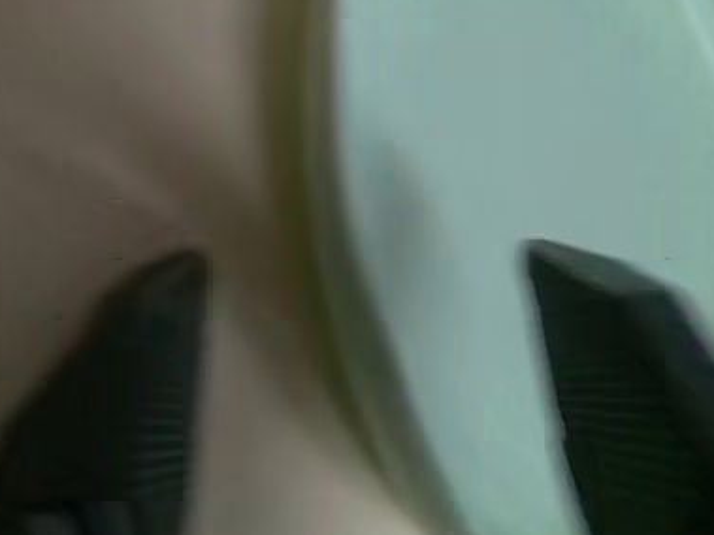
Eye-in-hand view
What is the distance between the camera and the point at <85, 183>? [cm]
9.7cm
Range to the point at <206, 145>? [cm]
11.0cm
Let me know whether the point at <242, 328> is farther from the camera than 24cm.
no
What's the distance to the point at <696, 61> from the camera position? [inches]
8.9in
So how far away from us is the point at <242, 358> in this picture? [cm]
10.6cm
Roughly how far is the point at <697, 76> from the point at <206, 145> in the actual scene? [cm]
17.3cm
